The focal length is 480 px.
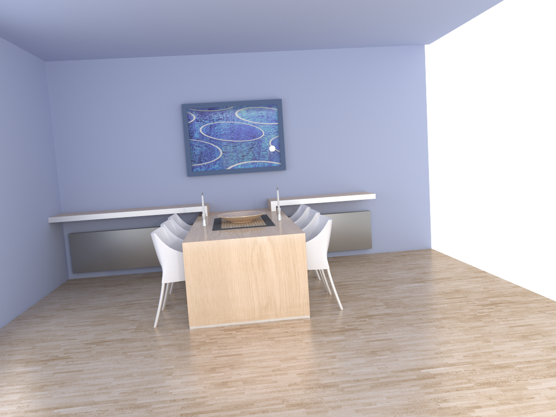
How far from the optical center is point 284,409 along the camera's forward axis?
2582mm

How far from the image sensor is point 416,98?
6332 mm

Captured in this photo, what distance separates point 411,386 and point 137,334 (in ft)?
7.30

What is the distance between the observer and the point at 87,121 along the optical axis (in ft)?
19.5

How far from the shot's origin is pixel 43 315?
4.59 meters

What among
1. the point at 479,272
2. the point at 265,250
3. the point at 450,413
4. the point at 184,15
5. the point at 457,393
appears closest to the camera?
the point at 450,413

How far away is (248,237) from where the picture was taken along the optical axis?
3.93 metres

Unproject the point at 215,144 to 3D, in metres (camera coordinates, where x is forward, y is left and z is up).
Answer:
(6.06, 0.79, 0.80)

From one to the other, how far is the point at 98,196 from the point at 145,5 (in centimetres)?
277

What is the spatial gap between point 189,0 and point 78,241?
11.2ft

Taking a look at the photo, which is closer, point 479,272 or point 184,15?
point 184,15

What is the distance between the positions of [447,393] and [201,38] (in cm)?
424

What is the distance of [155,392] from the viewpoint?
2878mm

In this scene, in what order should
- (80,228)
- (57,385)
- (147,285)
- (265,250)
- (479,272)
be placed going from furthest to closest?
(80,228), (147,285), (479,272), (265,250), (57,385)

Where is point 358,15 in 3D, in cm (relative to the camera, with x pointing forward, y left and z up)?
(476, -80, 191)

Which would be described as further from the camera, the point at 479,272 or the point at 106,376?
the point at 479,272

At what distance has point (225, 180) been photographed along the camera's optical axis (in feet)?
20.3

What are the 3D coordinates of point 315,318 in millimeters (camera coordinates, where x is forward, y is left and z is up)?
(3997, -313, -917)

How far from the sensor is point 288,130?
20.4 feet

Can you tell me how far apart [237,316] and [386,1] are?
3102mm

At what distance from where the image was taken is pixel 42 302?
5065 millimetres

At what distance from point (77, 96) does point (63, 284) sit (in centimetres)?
230

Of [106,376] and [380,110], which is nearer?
[106,376]
